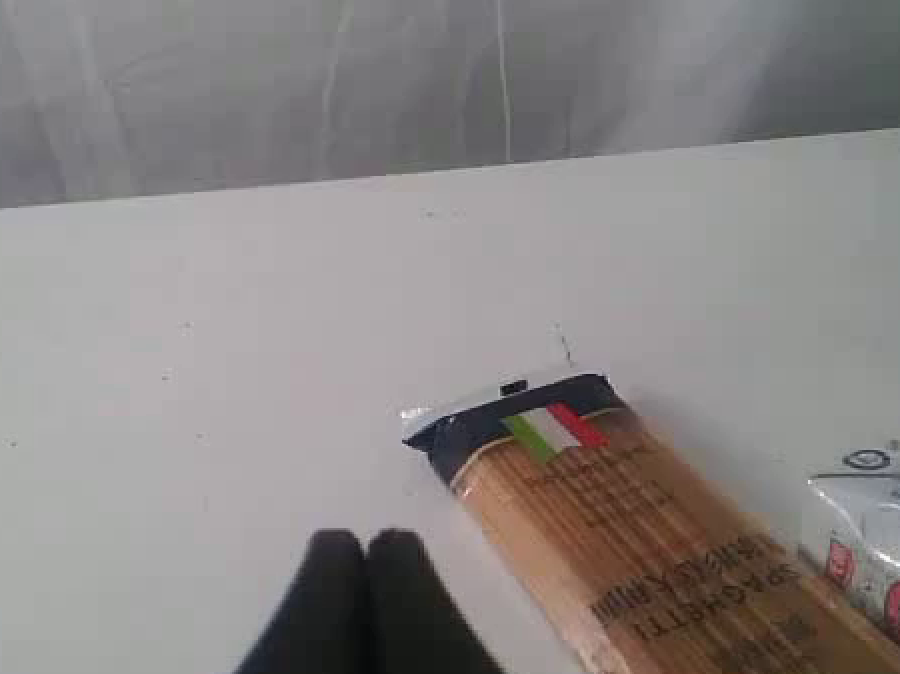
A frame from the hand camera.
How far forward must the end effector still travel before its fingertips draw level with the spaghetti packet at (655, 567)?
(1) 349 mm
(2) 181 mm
2
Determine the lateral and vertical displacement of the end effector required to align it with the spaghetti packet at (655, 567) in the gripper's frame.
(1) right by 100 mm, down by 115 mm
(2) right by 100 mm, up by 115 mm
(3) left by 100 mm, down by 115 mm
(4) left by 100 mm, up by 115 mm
1
